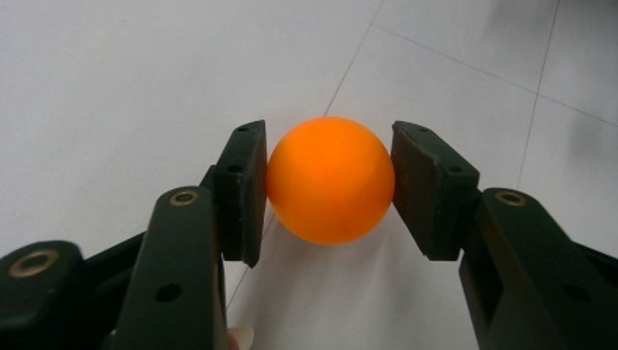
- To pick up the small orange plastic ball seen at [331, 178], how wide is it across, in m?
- About 0.040 m.
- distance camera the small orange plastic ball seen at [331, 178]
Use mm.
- About 88 mm.
